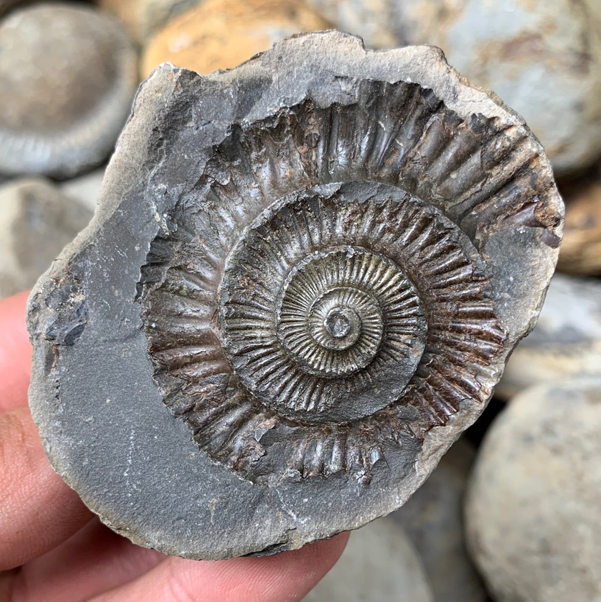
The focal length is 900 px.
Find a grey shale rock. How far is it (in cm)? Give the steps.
Location: (288, 295)
Opposite edges: (89, 505), (483, 93)
Size in pixels = sqrt((483 - 89)^2 + (505 - 93)^2) = 570 px
Physical size ≈ 8.7 cm
Distance = focal length * physical size / size in pixels = 900 * 8.7 / 570 = 13.7 cm
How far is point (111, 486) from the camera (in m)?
0.137
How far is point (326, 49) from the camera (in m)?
0.139
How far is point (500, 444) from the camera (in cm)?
19.8
